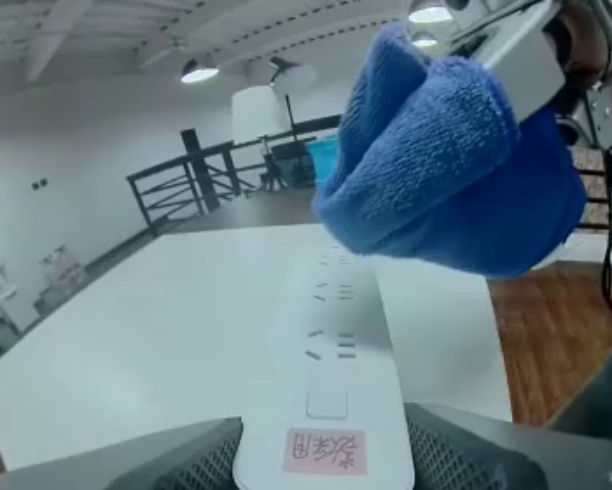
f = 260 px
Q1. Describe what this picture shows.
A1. A gripper holds a white power strip with a pink label above a white table, while a blue cloth hangs from another robotic arm at the upper right of a large room with ceiling lamps.

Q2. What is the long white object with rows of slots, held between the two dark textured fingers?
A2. A power strip

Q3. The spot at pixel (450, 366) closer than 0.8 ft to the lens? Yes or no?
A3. yes

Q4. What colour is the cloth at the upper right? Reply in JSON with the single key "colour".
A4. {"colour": "blue"}

